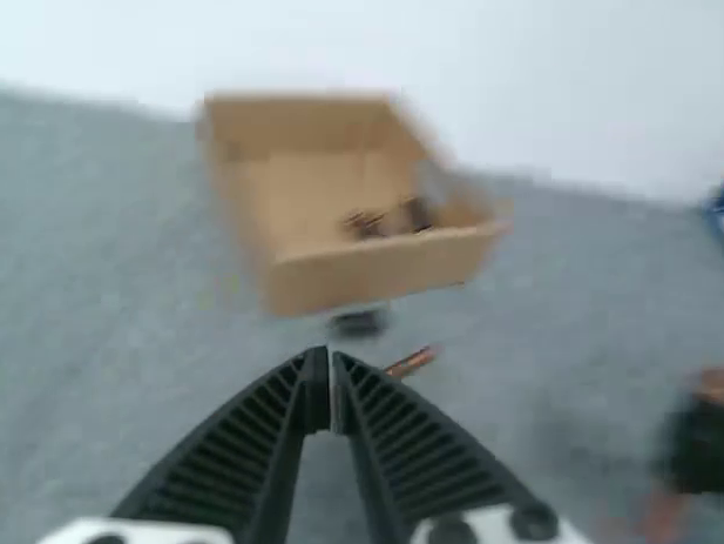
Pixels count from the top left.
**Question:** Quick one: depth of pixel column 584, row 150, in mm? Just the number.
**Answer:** 588

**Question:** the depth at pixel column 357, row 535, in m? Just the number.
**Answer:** 0.286

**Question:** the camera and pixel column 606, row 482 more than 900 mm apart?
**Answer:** nope

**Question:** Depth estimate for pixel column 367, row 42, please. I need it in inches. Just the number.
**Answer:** 18.8

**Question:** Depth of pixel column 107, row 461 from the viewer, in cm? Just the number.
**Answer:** 27.6

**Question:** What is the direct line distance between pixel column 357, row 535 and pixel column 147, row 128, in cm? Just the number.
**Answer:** 37.8

